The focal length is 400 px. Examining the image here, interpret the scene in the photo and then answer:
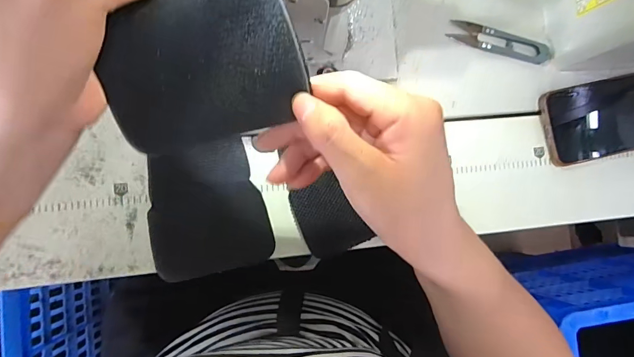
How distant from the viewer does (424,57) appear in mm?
377

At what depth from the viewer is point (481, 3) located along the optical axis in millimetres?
390

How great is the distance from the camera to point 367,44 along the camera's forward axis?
0.369 meters

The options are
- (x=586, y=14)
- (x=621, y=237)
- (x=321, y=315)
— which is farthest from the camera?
(x=621, y=237)

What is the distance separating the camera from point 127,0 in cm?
17.8

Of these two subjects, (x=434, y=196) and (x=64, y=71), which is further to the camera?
(x=434, y=196)

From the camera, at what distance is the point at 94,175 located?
1.155 ft

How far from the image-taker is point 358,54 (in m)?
0.367

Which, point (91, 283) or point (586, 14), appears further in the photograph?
point (91, 283)

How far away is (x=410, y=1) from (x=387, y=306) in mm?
331

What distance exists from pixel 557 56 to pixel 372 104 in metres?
0.291

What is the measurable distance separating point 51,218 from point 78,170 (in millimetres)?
45

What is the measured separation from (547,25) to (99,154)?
439mm

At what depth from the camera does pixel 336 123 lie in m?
0.199

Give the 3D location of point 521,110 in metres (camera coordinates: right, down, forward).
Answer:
(0.209, -0.069, 0.393)

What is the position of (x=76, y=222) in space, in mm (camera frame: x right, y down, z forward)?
(-203, 38, 346)

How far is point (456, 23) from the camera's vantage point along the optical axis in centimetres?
37.9

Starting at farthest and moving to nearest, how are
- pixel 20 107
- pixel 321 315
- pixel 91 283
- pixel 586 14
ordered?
pixel 91 283
pixel 321 315
pixel 586 14
pixel 20 107

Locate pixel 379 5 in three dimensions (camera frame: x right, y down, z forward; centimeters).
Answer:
(5.9, -16.1, 37.1)

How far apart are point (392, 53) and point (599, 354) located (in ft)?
3.069

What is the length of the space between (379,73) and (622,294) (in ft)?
1.510

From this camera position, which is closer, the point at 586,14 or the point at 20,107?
the point at 20,107

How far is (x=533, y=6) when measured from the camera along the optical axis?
1.286 feet
